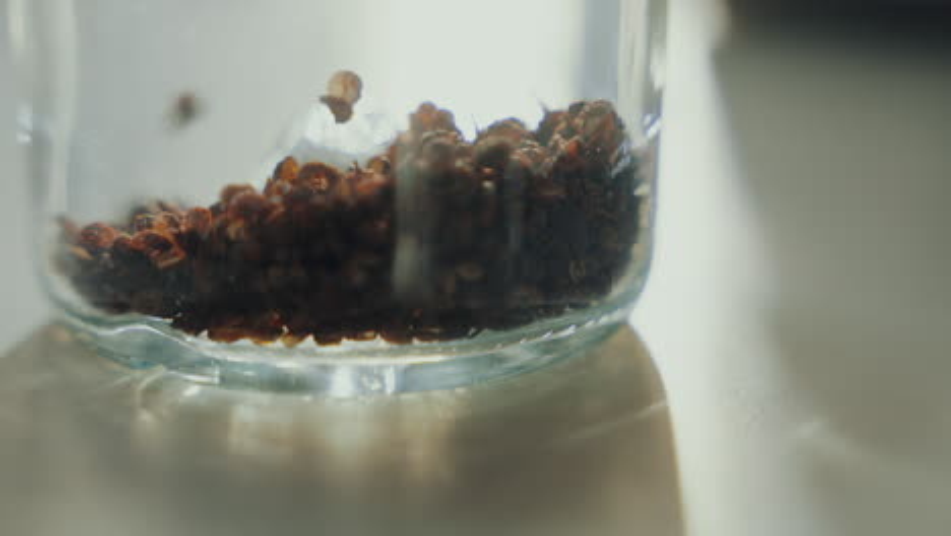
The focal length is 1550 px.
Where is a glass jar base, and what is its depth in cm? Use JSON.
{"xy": [346, 358], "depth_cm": 16.3}
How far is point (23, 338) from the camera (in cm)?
19.0
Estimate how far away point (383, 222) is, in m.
0.159
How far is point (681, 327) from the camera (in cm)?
19.6
